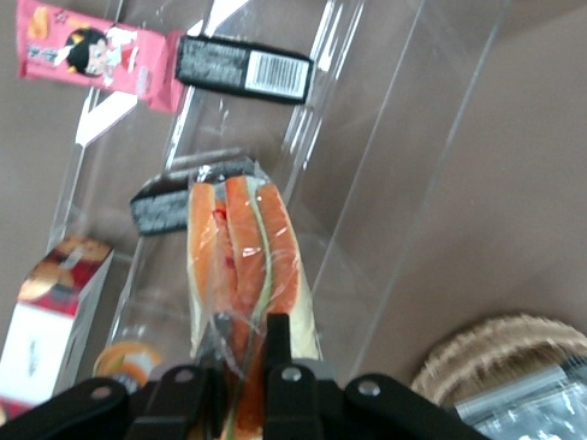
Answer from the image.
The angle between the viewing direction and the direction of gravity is 18 deg.
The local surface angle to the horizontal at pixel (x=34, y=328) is 2 deg.
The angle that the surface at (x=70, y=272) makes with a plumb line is 0 deg.
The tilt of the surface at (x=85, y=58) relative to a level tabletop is 2 deg.
